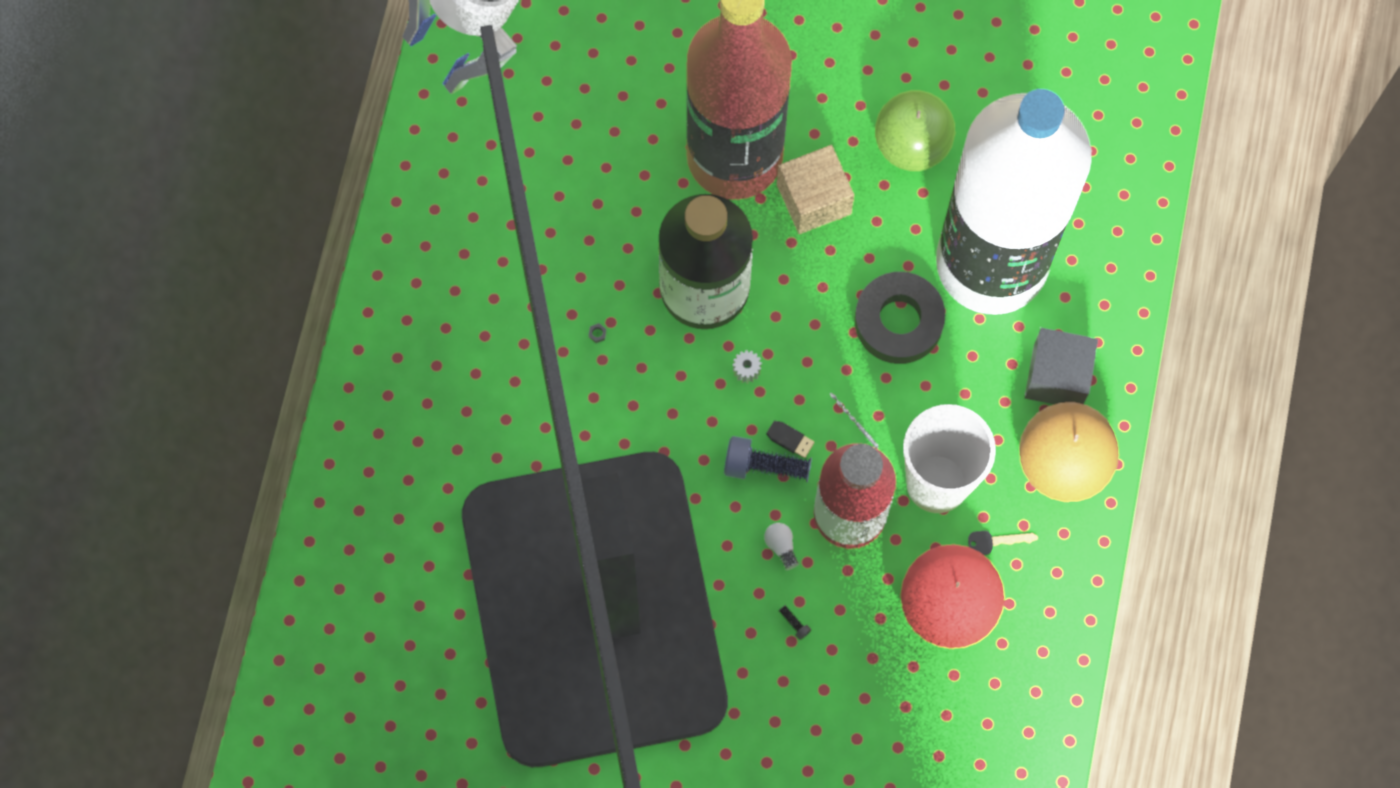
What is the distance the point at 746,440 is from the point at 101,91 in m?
0.538

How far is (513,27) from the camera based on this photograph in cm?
219.1

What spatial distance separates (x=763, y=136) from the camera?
2.036 metres

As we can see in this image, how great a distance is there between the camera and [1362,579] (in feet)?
7.510

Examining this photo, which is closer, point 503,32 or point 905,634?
point 503,32

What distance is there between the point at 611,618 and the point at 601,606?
37.4 centimetres

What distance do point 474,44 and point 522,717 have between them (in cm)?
54.3

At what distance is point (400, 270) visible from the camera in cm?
213.4

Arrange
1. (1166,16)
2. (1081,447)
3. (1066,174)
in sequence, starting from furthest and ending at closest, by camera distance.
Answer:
(1166,16)
(1081,447)
(1066,174)

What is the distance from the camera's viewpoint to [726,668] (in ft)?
6.722

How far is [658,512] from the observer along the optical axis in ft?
6.796

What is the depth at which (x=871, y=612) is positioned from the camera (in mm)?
2061

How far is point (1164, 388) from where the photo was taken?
2854 mm

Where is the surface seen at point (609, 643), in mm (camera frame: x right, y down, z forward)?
(-52, 145, 1593)

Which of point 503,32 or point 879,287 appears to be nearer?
point 503,32

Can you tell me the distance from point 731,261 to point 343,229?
3.210ft

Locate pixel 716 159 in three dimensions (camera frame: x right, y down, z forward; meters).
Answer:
(0.012, -0.177, 2.077)
